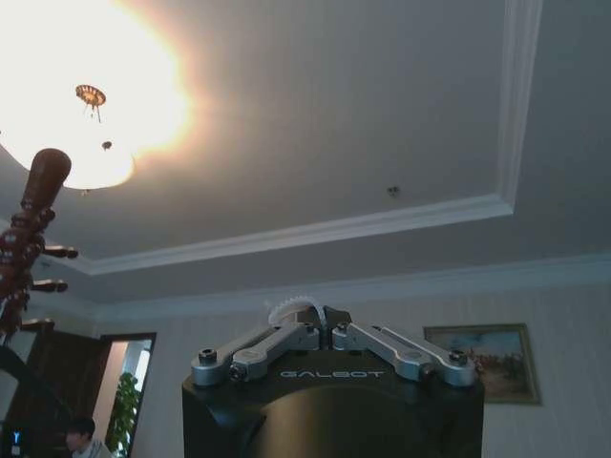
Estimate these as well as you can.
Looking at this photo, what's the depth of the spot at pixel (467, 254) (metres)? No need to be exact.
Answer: 3.1
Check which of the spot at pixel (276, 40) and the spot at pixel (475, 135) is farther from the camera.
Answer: spot at pixel (475, 135)
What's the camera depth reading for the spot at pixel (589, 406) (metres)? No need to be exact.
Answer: 2.6
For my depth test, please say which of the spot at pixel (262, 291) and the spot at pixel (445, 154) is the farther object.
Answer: spot at pixel (262, 291)
